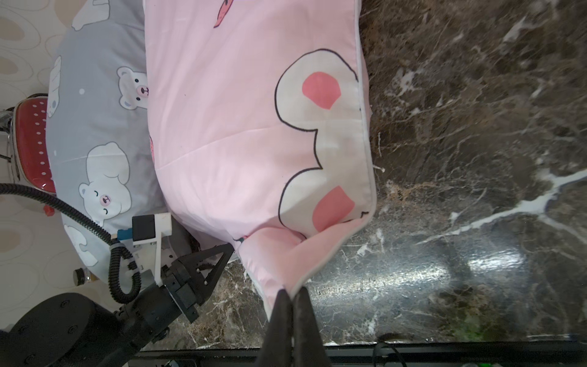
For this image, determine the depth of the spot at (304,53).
16.7 centimetres
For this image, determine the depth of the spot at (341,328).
28.4 centimetres
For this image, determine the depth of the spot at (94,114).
36.0 centimetres
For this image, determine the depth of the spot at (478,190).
20.6 centimetres
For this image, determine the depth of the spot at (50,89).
39.7 centimetres
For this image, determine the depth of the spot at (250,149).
18.2 centimetres
